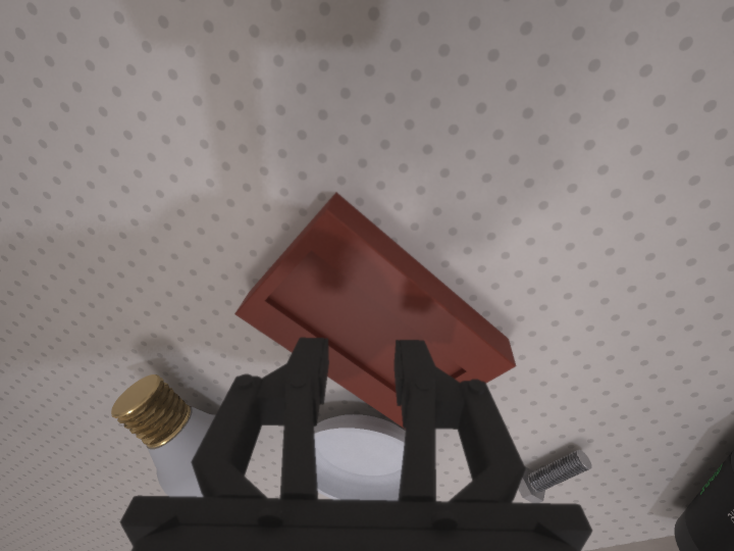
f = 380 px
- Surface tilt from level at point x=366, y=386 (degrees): 0
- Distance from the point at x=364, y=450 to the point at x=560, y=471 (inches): 4
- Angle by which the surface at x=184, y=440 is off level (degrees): 60
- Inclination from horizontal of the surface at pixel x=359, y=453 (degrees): 0
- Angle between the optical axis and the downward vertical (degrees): 34
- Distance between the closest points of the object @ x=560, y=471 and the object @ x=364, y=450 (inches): 2
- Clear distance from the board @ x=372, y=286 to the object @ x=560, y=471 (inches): 3
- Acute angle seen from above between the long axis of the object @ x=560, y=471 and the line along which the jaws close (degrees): 57
